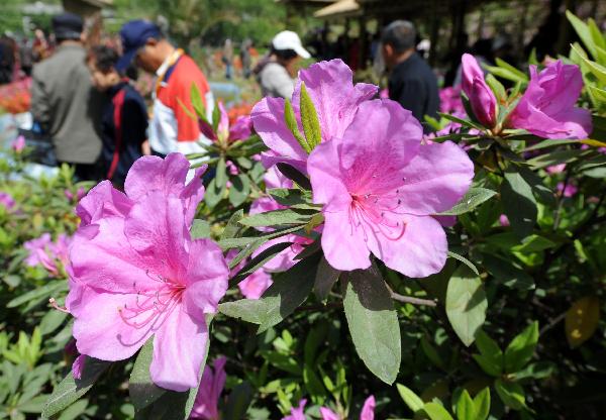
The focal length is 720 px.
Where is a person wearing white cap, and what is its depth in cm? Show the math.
Location: (281, 65)
Endpoints: (270, 95), (292, 31)
Size in the image = sqrt((292 - 270)**2 + (95 - 31)**2) = 68 px
Actual size ~ 42.8 cm
Distance = focal length * actual size / size in the image = 720 * 42.8 / 68 = 453.2 cm
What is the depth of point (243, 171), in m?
2.594
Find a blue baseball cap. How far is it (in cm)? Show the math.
Location: (135, 39)
Endpoints: (116, 69), (148, 21)
Size in the image = sqrt((148 - 116)**2 + (69 - 21)**2) = 58 px
Actual size ~ 29.3 cm
Distance = focal length * actual size / size in the image = 720 * 29.3 / 58 = 363.7 cm
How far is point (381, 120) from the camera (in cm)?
187.3
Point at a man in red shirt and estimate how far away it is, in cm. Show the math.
Location: (167, 88)
Endpoints: (140, 20), (192, 152)
Size in the image = sqrt((192 - 140)**2 + (152 - 20)**2) = 142 px
Actual size ~ 71.0 cm
Distance = focal length * actual size / size in the image = 720 * 71.0 / 142 = 360.0 cm
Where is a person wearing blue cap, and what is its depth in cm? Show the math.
Location: (69, 100)
Endpoints: (59, 15), (79, 179)
Size in the image = sqrt((79 - 59)**2 + (179 - 15)**2) = 165 px
Actual size ~ 99.2 cm
Distance = focal length * actual size / size in the image = 720 * 99.2 / 165 = 432.9 cm
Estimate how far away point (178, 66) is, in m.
3.586
